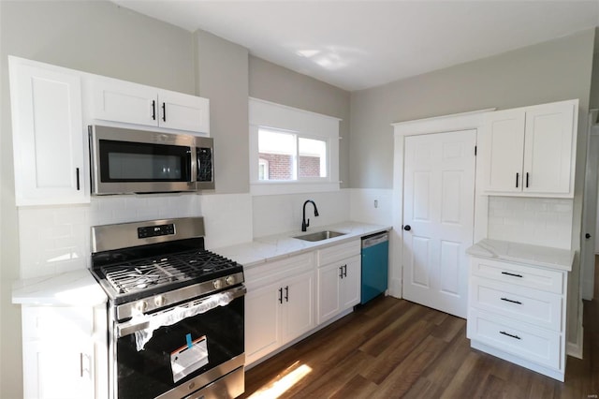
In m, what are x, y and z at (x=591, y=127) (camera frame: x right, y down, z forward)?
(3.33, -0.81, 3.33)

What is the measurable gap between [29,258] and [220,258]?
1.11 m

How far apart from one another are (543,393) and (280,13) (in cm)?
330

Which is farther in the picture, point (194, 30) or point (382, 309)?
point (382, 309)

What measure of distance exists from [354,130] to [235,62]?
6.52ft

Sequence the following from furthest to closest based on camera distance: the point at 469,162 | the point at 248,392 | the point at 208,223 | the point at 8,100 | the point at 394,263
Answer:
the point at 394,263
the point at 469,162
the point at 208,223
the point at 248,392
the point at 8,100

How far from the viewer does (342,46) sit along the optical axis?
2.66m

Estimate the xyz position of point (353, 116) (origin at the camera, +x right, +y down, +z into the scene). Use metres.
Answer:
(0.75, -1.15, 4.05)

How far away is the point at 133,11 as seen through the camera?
211 centimetres

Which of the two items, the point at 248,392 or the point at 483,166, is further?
the point at 483,166

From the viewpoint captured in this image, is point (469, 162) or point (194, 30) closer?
point (194, 30)

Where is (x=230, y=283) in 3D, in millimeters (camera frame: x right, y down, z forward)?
(-454, 553, 1932)

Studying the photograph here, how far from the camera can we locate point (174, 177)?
2.06 metres

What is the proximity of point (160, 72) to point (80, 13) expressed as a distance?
547 millimetres

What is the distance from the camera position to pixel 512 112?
254 centimetres

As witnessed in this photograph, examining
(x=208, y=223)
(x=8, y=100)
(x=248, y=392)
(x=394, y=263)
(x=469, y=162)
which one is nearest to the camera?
(x=8, y=100)

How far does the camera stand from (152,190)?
1926 millimetres

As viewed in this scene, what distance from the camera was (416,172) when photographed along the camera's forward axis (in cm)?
346

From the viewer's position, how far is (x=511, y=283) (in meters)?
2.38

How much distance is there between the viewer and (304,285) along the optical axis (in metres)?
2.62

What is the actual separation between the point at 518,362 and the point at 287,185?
259 centimetres

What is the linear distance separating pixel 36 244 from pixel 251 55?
90.1 inches

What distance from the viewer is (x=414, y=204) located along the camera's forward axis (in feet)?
11.5
